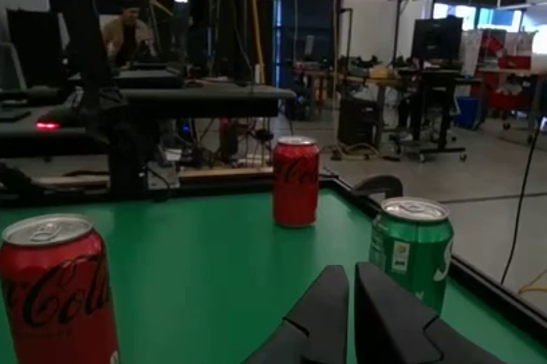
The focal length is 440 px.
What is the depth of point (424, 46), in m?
4.668
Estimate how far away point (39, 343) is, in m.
0.266
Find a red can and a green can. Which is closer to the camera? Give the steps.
Red can: at (52, 257), depth ≈ 25.9 cm
Green can: at (413, 230), depth ≈ 33.2 cm
Depths: 25.9 < 33.2
Closer to the camera: red can
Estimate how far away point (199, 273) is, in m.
0.487
